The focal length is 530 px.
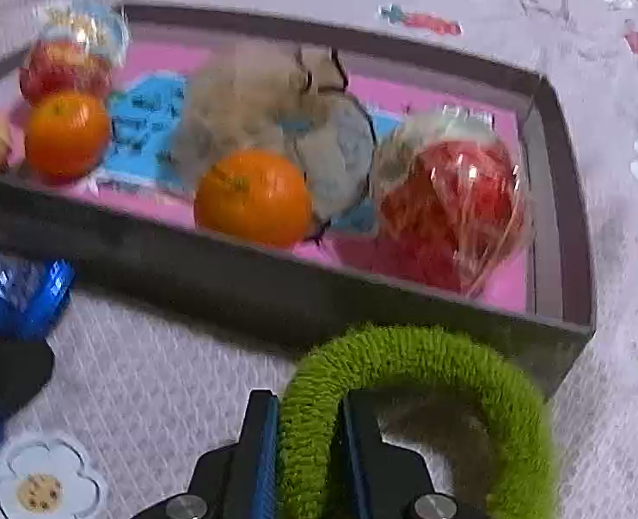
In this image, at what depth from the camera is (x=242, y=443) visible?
0.092 meters

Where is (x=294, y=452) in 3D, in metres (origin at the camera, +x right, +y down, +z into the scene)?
(-0.005, 0.041, 0.106)

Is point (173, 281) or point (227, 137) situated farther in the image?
point (227, 137)

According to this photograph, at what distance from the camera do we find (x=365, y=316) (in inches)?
5.66

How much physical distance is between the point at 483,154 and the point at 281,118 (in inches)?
3.11

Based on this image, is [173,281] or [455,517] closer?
[455,517]

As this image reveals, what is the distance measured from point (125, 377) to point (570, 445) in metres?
0.133

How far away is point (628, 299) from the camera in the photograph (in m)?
0.194

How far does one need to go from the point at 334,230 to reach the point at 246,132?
0.160 ft

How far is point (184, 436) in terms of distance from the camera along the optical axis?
0.137 meters

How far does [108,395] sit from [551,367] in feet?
0.419

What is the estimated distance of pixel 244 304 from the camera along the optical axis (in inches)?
6.15

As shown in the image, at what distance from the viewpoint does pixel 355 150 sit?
0.652ft

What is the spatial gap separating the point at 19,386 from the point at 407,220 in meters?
0.125

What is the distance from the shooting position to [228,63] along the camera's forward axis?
0.206 meters

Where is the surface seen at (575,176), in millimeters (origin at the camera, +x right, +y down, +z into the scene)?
(105, -34, 196)

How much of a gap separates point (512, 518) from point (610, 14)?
0.716 m

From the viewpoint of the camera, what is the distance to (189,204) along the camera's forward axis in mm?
202

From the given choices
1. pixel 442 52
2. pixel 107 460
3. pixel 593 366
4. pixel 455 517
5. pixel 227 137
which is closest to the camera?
pixel 455 517

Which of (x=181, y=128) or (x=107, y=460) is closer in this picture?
(x=107, y=460)

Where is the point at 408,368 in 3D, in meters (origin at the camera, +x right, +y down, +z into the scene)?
(0.022, 0.026, 0.125)

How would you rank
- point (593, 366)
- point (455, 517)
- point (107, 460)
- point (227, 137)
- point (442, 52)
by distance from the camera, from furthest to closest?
point (442, 52)
point (227, 137)
point (593, 366)
point (107, 460)
point (455, 517)

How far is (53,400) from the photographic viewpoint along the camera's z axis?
0.140 m
